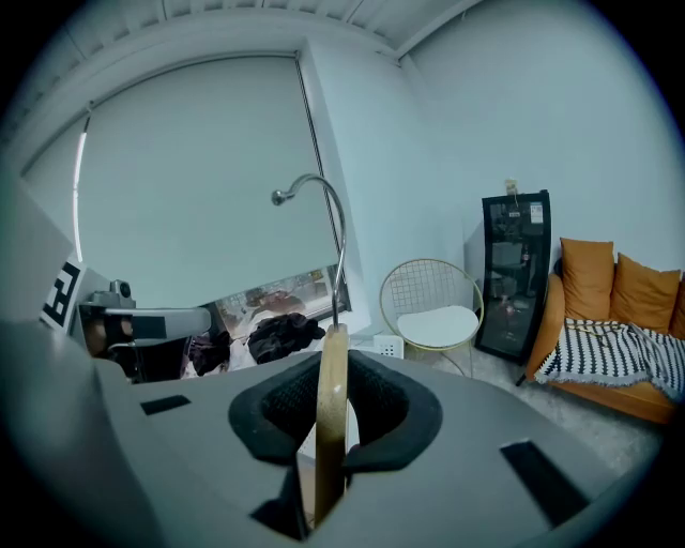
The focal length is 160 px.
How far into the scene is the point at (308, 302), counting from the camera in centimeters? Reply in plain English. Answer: The point at (308, 302) lies at roughly 133.3 centimetres from the camera.
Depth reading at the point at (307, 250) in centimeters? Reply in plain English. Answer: Relative to the camera, the point at (307, 250) sits at a depth of 96.8 centimetres.
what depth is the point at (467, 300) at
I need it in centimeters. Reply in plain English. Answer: Seen from the camera, the point at (467, 300) lies at a depth of 123.5 centimetres.
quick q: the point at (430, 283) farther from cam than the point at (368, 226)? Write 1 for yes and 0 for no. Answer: 1
